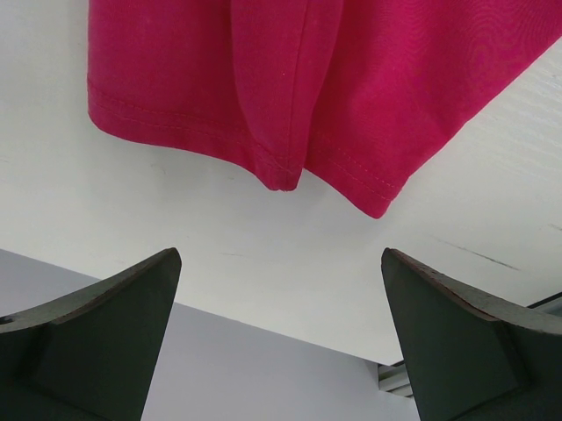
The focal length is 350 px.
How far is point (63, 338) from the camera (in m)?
0.072
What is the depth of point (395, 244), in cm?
22.5
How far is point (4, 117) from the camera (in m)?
0.189
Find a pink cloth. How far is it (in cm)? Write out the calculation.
Position in the image: (348, 91)
Edges: (90, 108), (479, 108)
Apparent size = 479 - 90 = 389 px
Actual size ≈ 16.4 cm
Distance = focal length × actual size / apparent size = 350 × 16.4 / 389 = 14.8 cm
